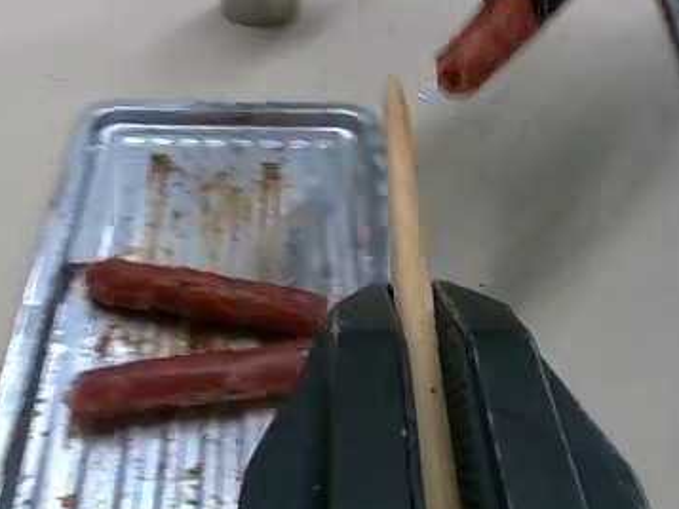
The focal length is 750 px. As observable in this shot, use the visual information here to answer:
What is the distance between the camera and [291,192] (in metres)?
0.348

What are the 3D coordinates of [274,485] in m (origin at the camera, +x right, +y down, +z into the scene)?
(-0.006, 0.020, 0.064)

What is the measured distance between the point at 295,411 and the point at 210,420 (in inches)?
7.63

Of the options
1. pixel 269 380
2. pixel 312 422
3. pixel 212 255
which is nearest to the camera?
pixel 312 422

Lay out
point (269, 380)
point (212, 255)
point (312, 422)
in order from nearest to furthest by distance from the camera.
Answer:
point (312, 422), point (269, 380), point (212, 255)

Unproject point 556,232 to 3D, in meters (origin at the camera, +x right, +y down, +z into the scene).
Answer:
(0.100, -0.010, 0.344)

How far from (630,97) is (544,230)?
12.4 centimetres

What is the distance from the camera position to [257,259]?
317 millimetres

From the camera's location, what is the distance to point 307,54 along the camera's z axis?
43.1 cm

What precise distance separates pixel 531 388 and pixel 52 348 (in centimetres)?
24.2

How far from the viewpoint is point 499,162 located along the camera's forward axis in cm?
37.4

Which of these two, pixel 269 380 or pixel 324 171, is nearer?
pixel 269 380

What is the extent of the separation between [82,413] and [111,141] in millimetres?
168

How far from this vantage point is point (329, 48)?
1.429ft

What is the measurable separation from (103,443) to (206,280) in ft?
0.220

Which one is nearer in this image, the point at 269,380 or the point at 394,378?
the point at 394,378

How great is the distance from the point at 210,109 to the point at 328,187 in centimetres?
7.6

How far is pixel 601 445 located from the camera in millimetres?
66

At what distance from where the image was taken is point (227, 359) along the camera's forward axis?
0.248 m

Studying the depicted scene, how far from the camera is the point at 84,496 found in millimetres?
239

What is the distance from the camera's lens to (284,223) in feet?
1.097

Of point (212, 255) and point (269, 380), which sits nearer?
point (269, 380)

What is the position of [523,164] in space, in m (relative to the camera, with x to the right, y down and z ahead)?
(0.092, -0.045, 0.373)
